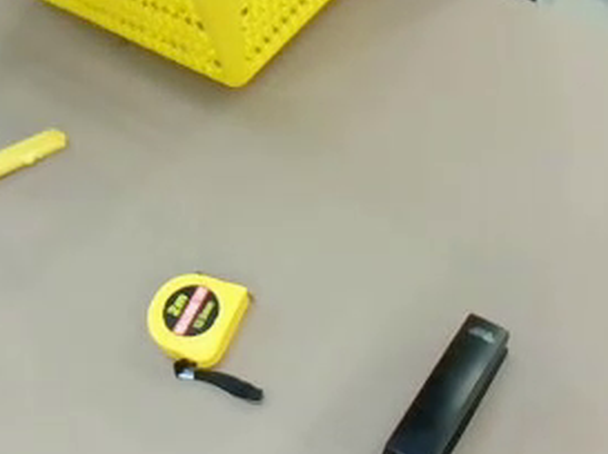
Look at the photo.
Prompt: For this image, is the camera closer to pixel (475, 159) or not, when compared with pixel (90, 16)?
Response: Yes

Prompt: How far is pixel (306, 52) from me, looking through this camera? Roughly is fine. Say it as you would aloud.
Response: Sixty-seven centimetres

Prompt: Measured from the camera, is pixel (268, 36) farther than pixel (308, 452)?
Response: Yes

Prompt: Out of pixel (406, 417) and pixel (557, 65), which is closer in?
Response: Pixel (406, 417)

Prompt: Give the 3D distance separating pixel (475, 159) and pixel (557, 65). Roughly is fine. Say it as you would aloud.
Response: Twelve centimetres

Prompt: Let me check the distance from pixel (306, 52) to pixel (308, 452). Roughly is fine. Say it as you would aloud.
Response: Thirty-four centimetres

